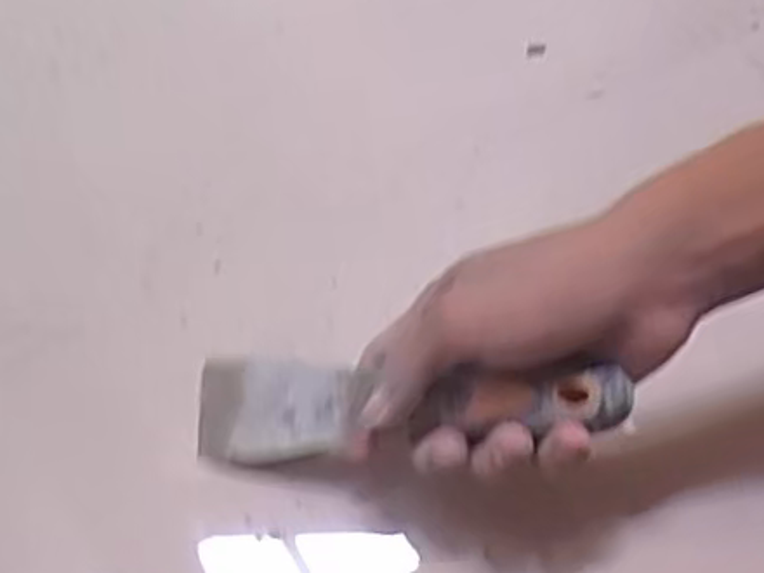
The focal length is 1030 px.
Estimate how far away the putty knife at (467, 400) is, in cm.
43.6
